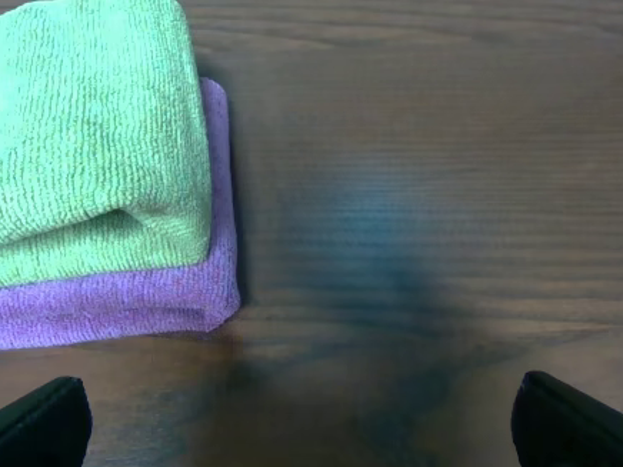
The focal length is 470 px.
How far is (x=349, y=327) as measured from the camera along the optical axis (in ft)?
0.623

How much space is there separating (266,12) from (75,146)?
0.671 ft

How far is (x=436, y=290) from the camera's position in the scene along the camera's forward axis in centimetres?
19.9

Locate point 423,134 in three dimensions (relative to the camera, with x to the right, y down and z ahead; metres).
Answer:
(0.058, -0.051, 0.244)

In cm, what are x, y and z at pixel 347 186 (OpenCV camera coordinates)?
(1.7, -2.3, 22.6)

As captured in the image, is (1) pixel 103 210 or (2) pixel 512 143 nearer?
(1) pixel 103 210

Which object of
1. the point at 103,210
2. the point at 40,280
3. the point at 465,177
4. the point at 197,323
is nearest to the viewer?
the point at 103,210

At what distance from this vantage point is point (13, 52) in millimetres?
162

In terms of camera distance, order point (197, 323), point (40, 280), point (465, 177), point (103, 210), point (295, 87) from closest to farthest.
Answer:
point (103, 210)
point (40, 280)
point (197, 323)
point (465, 177)
point (295, 87)

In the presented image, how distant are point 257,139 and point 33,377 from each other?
14.8 cm

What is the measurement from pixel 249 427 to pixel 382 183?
0.125 meters

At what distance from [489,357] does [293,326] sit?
3.07 inches

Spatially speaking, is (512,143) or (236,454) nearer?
(236,454)

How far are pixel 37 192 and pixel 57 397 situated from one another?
6.4 cm

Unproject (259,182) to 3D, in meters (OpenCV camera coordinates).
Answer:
(-0.026, -0.025, 0.227)

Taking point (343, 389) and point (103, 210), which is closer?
point (103, 210)

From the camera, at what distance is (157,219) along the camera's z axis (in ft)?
0.481

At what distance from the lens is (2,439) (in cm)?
7.2

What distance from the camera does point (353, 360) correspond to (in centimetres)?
18.3

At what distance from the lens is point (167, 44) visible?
17.1 centimetres

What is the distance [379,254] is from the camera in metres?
0.207

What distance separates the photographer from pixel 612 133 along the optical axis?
0.808 feet

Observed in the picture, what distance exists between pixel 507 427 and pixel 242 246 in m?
0.127
